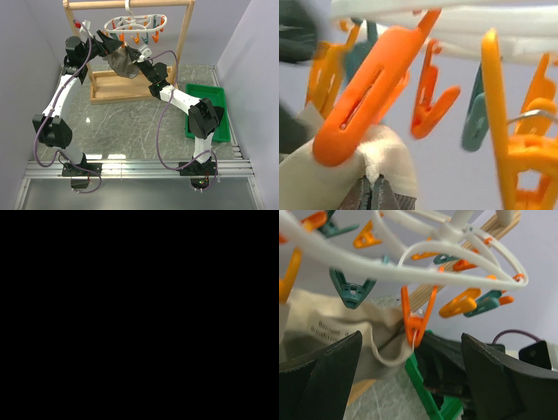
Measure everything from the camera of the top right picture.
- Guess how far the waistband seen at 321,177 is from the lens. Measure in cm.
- Approximately 14 cm.
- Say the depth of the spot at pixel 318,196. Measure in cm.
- Depth: 14 cm.
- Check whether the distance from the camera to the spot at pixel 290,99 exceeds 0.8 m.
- No.
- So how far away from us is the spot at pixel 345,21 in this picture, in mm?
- That's 198 mm.
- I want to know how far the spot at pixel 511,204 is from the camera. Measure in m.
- About 0.10 m from the camera.
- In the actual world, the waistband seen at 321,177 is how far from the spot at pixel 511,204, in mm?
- Roughly 72 mm in a straight line.
